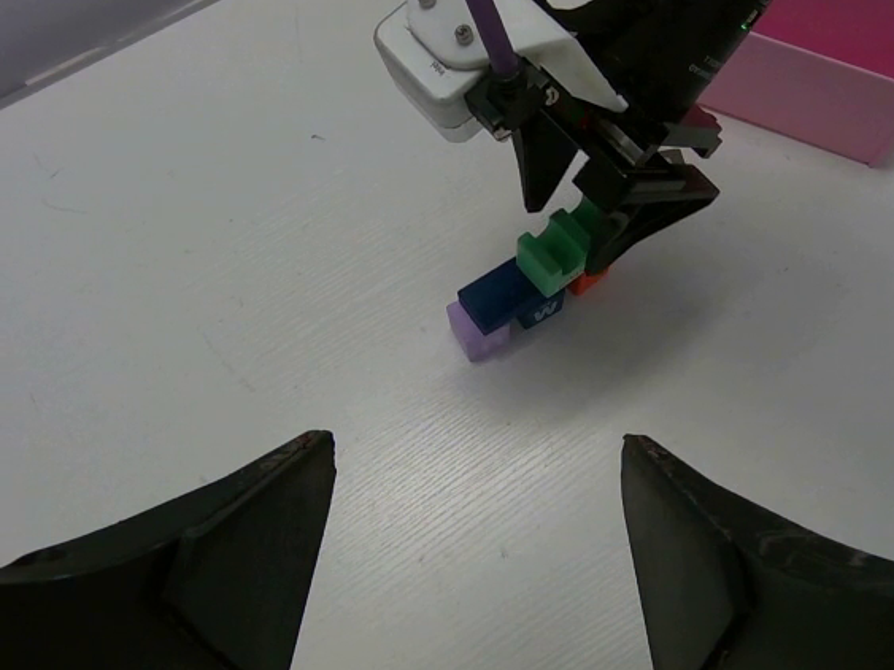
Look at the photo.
Can you tell whether the green block located at 551,259 is broader than 7 cm?
a) Yes
b) No
b) No
Can you tell whether the blue brick located at 502,292 is broader than 3 cm?
a) No
b) Yes
b) Yes
I want to know how far the pink tray is from the camera.
a) 20.7 cm
b) 39.0 cm
c) 11.0 cm
b) 39.0 cm
